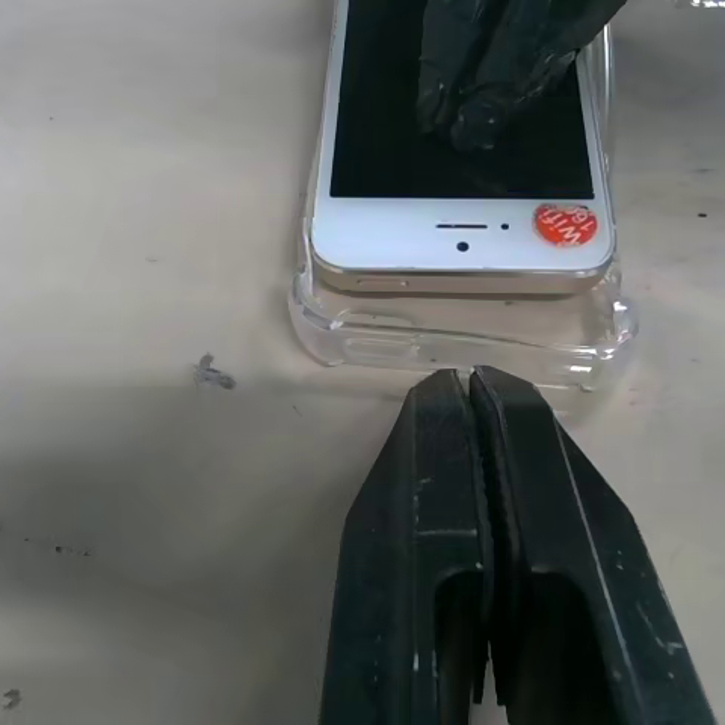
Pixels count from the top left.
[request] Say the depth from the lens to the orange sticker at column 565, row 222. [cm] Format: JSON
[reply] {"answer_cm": 11.0}
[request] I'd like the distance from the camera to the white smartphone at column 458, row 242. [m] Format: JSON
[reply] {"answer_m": 0.109}
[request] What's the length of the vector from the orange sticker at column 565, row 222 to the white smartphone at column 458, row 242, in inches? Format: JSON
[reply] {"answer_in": 0.8}
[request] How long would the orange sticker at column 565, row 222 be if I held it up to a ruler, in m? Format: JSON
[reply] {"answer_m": 0.011}
